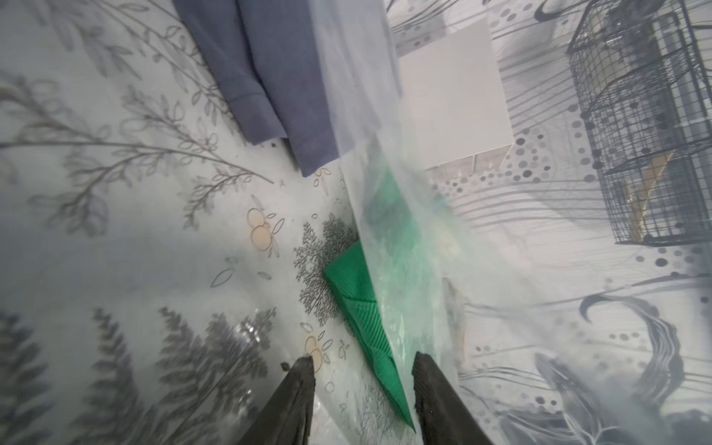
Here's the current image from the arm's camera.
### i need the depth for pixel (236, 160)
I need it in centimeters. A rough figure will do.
10 cm

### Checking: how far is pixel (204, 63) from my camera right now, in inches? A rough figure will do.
4 in

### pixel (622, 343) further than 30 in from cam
no

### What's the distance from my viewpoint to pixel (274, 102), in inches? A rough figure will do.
5 in

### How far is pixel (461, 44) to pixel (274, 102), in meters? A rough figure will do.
0.40 m

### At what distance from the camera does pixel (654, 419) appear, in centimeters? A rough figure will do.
46 cm

